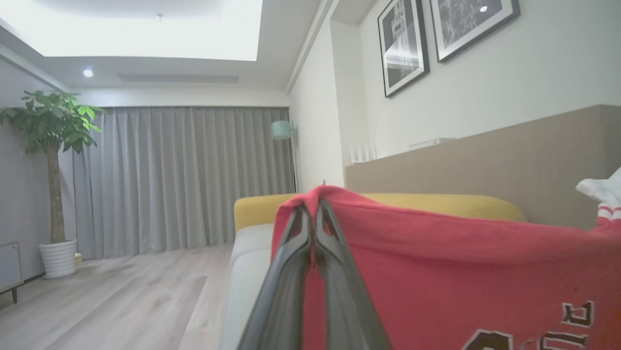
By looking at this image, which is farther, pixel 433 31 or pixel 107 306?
pixel 107 306

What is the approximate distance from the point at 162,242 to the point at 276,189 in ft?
6.006

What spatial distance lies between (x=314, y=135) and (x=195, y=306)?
1.973 meters

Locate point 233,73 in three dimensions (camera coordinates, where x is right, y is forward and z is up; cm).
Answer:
(-109.8, 334.2, 159.2)

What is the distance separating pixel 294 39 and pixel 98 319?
306.1cm

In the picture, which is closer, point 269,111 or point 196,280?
point 196,280

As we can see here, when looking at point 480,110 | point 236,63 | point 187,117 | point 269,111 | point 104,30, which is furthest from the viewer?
point 269,111

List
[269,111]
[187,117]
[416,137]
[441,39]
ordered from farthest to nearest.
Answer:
1. [269,111]
2. [187,117]
3. [416,137]
4. [441,39]

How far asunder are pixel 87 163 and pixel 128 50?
5.618 feet

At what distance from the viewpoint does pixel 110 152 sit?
128.64 inches

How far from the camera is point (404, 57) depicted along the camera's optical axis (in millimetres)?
1544

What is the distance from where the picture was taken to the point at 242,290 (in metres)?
0.957

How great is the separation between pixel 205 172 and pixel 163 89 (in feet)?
4.452

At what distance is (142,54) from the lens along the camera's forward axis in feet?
8.769

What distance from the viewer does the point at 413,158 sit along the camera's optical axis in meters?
1.197

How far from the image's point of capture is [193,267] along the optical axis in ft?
8.291

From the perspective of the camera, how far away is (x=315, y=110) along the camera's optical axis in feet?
8.584

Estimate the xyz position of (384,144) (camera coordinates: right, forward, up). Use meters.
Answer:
(0.593, 1.912, 0.331)

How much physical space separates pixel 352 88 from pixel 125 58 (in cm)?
275.6

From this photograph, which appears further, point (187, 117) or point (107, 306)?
point (187, 117)

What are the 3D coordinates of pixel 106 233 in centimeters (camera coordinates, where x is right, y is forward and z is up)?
(-282.7, 319.9, -65.9)

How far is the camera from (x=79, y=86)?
3.142 meters

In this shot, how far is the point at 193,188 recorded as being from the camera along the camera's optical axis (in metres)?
3.521
